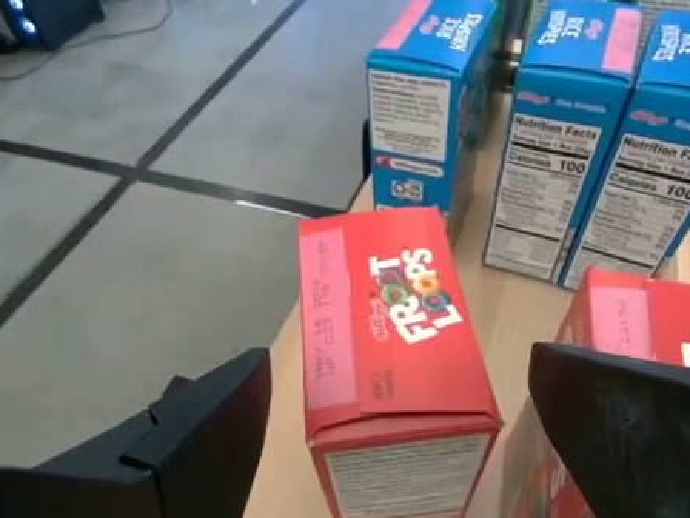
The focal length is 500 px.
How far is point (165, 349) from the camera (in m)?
1.429
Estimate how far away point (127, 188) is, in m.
1.904
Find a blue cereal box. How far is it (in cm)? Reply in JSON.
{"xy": [575, 77], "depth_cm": 19.5}
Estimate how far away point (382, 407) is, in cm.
10.8
